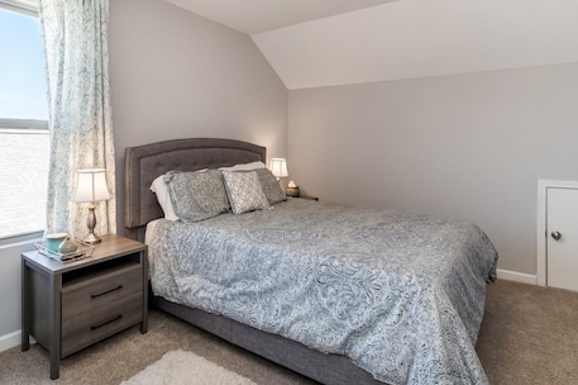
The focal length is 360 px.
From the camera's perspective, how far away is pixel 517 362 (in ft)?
7.39

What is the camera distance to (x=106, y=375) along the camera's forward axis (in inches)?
78.3

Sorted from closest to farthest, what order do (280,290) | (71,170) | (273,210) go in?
(280,290) → (71,170) → (273,210)

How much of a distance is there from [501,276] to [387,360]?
2681 mm

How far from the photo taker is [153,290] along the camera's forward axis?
259 centimetres

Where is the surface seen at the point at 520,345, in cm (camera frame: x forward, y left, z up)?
(245, -149, -99)

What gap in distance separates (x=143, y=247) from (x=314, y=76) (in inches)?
120

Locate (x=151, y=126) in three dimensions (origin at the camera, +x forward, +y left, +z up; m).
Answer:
(3.02, 1.20, 0.57)

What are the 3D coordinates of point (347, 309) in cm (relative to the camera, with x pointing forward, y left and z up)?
(174, -27, -55)

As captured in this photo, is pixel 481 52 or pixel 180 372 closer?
pixel 180 372

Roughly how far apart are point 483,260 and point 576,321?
98 cm

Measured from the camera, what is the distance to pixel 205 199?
281 cm

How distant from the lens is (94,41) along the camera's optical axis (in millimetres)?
2424

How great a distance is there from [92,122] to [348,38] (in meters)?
2.63

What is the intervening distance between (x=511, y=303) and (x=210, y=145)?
297cm

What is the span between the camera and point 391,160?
165 inches

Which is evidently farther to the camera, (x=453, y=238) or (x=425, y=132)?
(x=425, y=132)

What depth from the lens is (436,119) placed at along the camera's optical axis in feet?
12.8

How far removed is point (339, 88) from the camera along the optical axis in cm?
446

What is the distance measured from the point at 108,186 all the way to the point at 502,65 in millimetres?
3656

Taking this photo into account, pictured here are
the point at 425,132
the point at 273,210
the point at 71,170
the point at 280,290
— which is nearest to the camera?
the point at 280,290

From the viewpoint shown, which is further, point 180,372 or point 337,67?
point 337,67

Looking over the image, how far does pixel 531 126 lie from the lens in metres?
3.46
